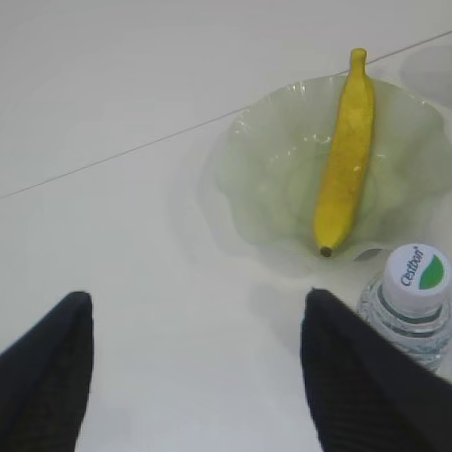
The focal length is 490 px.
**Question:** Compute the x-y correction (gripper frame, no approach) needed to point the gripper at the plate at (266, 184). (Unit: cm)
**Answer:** 7.9 right, 10.0 down

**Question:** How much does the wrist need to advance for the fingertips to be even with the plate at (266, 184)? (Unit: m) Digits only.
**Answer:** 0.387

